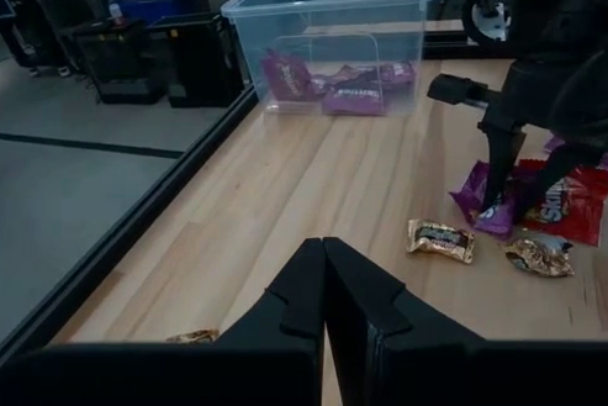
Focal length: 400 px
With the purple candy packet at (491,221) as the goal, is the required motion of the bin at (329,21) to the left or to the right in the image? right
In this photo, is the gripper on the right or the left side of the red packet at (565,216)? left
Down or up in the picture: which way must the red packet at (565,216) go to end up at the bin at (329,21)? up
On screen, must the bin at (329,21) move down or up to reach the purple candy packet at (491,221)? down
